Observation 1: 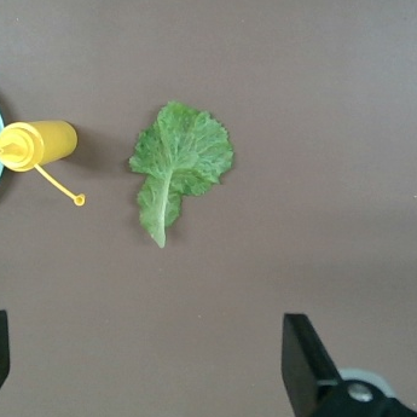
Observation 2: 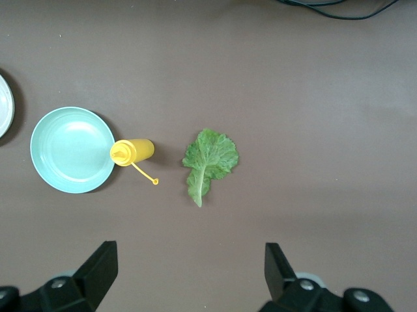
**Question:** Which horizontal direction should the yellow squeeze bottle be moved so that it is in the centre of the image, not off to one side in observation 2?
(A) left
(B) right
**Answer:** B

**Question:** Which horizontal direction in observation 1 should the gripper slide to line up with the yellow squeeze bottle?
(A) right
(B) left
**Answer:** B

